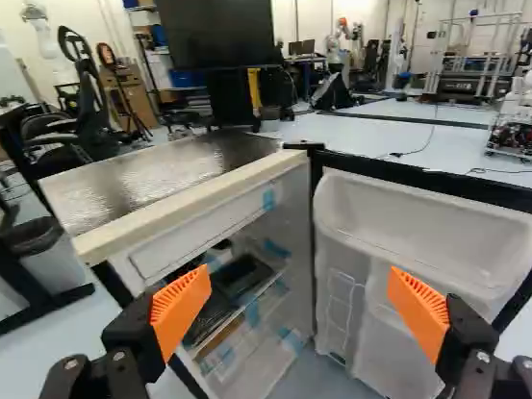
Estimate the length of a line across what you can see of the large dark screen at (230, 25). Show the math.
Physical span ≈ 155.1 cm
Opposite edges: (165, 32), (271, 21)
Apparent span = √((271 − 165)² + (32 − 21)²) = 107 px
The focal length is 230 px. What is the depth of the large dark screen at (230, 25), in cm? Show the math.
Distance from the camera = focal length × physical span / apparent span = 230 × 155.1 / 107 = 333.4 cm
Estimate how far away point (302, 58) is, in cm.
605.5
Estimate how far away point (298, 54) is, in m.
6.273
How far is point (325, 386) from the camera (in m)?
0.801
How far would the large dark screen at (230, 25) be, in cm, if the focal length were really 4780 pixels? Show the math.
Distance from the camera = focal length × physical span / apparent span = 4780 × 155.1 / 107 = 6928.8 cm
